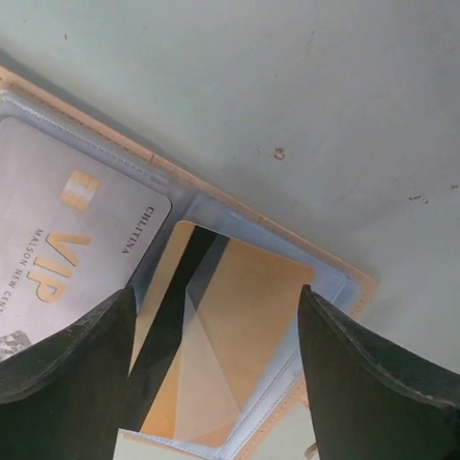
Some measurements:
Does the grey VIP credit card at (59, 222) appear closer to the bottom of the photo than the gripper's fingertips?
no
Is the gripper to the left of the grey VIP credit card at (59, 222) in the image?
no
